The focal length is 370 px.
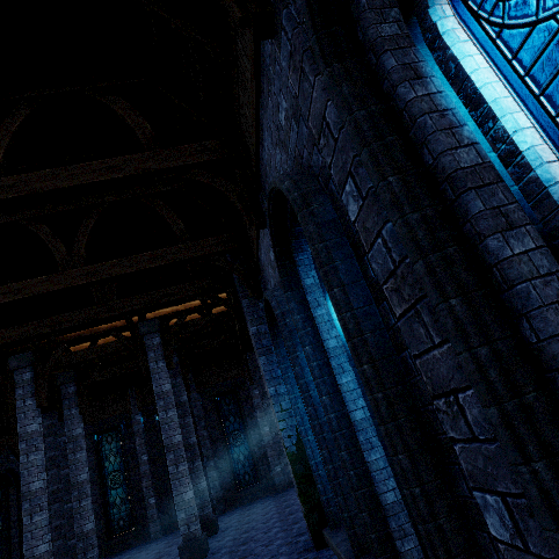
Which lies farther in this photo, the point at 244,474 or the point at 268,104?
the point at 244,474

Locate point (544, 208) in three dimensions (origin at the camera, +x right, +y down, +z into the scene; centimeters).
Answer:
(110, -30, 151)

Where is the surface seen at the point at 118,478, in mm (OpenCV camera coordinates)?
(-7772, 9697, 18114)

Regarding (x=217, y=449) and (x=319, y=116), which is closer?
(x=319, y=116)

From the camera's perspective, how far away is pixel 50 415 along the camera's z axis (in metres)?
18.7

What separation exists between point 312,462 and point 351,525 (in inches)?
74.6

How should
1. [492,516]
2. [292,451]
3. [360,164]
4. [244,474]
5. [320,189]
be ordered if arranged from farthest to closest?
[244,474]
[292,451]
[320,189]
[360,164]
[492,516]

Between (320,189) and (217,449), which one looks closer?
(320,189)

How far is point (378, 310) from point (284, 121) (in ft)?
7.23

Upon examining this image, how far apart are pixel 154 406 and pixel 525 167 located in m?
20.6

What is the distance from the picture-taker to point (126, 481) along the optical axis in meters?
18.1

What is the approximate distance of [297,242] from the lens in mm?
4521

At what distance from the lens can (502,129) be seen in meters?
1.62

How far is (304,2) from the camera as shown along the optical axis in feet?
6.37

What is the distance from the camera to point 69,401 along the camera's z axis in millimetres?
14547

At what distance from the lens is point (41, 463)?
11.2 meters

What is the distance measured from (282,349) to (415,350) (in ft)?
17.5

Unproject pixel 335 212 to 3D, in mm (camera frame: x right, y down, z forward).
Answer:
(465, -540, 3018)

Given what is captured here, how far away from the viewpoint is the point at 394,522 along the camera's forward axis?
3528mm

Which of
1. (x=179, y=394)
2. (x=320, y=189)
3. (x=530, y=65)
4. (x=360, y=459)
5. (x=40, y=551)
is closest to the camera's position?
(x=530, y=65)

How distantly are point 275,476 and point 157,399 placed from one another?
9.21 m

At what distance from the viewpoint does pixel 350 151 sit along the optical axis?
2.32 metres

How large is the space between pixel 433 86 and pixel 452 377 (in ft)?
4.56
